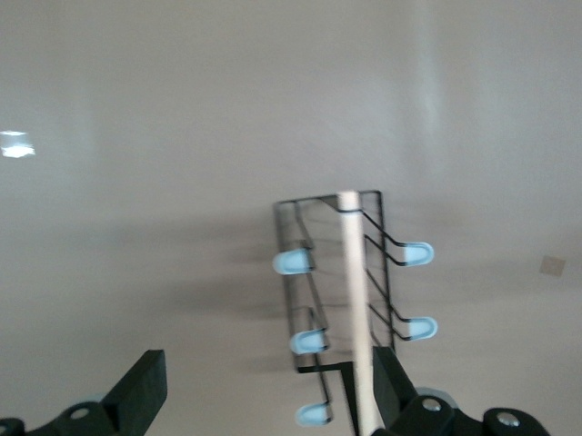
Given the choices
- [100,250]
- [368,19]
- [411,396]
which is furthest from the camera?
[100,250]

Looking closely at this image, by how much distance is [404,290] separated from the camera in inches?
17.97

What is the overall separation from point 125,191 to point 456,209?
0.418 meters

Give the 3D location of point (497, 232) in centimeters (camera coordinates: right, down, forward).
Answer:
(26.0, 1.3, 44.6)

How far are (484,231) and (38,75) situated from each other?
583 mm

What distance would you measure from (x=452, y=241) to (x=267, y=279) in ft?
0.791

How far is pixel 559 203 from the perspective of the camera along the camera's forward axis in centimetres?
44.1

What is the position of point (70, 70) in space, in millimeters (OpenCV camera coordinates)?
(-270, -183, 422)

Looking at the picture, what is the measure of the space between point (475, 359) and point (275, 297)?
0.921 ft

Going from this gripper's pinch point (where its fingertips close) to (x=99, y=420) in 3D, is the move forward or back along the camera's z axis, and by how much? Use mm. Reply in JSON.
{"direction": "back", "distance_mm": 64}

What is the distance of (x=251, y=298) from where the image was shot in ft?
1.506

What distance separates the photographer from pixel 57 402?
478mm

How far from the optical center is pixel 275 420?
0.481 meters

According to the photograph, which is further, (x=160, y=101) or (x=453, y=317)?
(x=453, y=317)

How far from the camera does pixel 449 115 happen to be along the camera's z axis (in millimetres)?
427

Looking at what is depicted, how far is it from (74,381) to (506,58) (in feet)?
2.274

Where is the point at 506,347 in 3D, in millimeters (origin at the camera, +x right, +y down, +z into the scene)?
(283, 167, 465)

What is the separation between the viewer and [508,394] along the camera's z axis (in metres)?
0.474

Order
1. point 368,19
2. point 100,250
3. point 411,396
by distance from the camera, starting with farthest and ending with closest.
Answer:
point 100,250, point 368,19, point 411,396

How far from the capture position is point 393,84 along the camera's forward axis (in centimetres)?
42.3

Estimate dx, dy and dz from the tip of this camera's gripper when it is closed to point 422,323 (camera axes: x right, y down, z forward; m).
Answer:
(0.121, 0.026, 0.138)

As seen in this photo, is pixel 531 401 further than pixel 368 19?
Yes

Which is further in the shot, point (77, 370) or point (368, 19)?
point (77, 370)

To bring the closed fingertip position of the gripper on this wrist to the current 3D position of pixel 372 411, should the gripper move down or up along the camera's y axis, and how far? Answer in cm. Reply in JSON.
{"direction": "down", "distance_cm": 9.7}

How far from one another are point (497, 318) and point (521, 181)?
7.10 inches

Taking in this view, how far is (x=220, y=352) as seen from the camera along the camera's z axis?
46.9 centimetres

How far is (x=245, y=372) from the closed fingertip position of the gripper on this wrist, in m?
0.343
